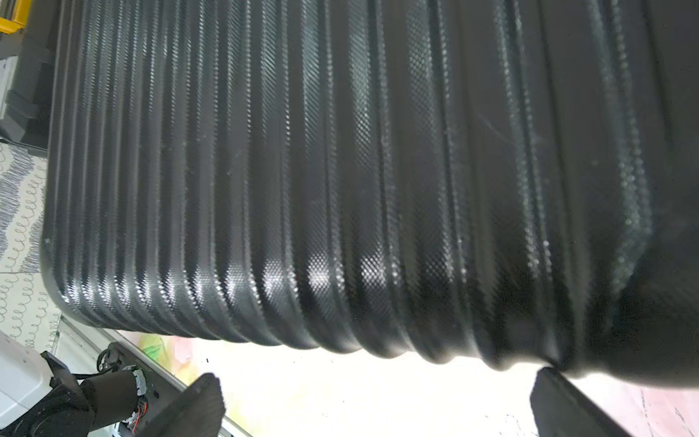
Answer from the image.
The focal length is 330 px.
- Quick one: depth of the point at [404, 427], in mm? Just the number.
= 304
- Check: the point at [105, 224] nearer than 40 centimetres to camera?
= yes
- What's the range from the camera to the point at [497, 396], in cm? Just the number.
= 26.6
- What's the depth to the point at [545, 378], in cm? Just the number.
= 8.8
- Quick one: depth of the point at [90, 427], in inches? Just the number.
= 17.4
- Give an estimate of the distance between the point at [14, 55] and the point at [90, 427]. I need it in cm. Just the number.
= 46.3
